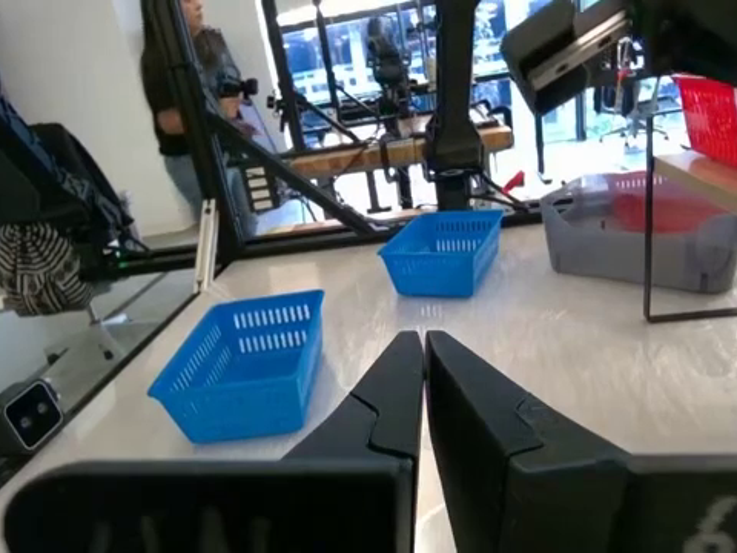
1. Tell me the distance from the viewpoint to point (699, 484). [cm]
The camera is 3.5 centimeters from point (699, 484).
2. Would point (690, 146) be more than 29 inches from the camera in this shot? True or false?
False
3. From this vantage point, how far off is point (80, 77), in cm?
It's 334.6 centimeters away.
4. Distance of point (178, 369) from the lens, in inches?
About 15.9 inches from the camera.
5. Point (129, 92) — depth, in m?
Its depth is about 3.361 meters.
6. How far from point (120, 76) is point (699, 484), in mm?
Roughly 3920 millimeters in a straight line.
